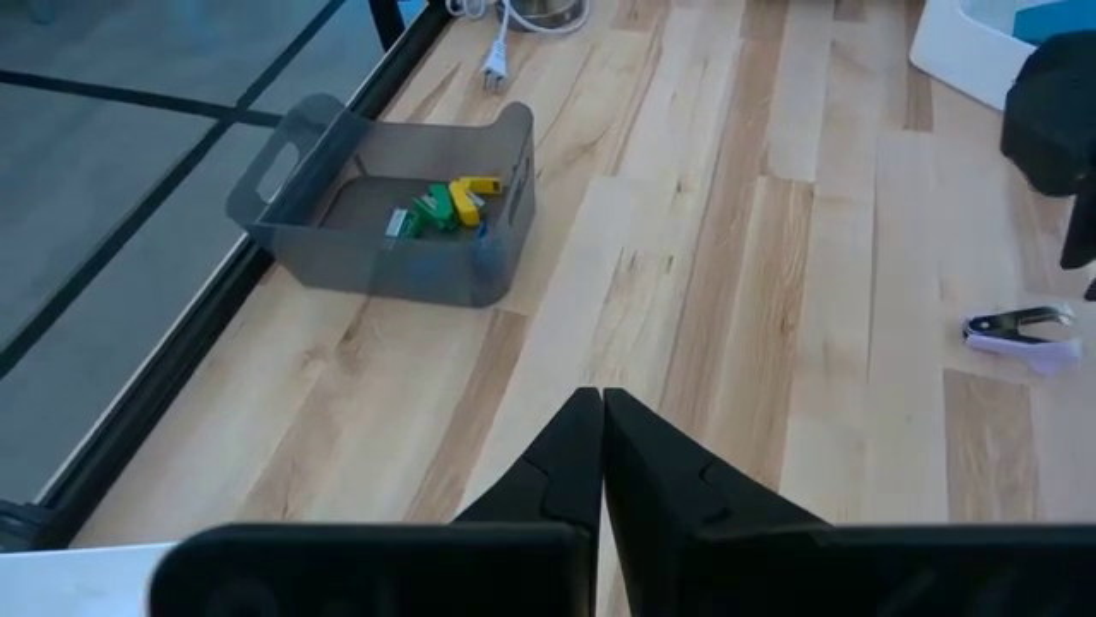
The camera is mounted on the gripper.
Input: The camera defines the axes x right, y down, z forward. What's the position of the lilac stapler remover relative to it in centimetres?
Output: 27.8, 1.1, 34.8
